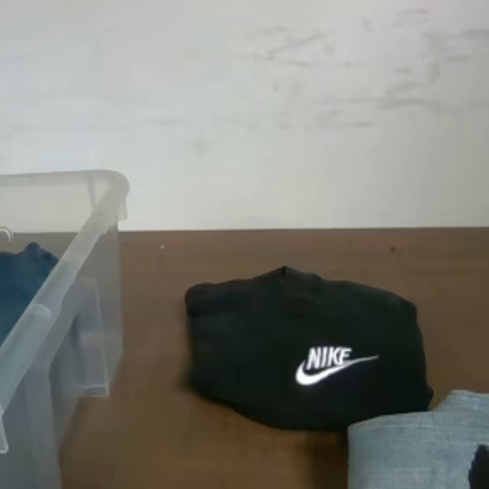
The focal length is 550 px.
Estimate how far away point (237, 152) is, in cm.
56.8
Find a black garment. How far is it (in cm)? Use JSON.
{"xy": [303, 340], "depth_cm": 36.6}
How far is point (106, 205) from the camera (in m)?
0.330
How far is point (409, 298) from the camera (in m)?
0.468
